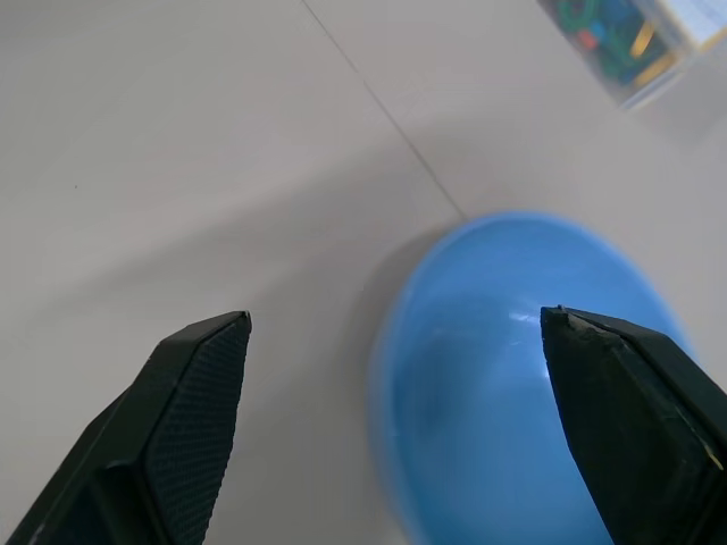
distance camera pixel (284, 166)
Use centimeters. Approx. 19.5 cm.
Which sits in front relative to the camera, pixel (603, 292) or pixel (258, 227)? Pixel (258, 227).
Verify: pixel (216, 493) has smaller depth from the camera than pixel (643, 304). Yep.
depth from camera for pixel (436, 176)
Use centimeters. Approx. 22.7 cm.
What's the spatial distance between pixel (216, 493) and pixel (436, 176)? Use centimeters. Approx. 18.4 cm.
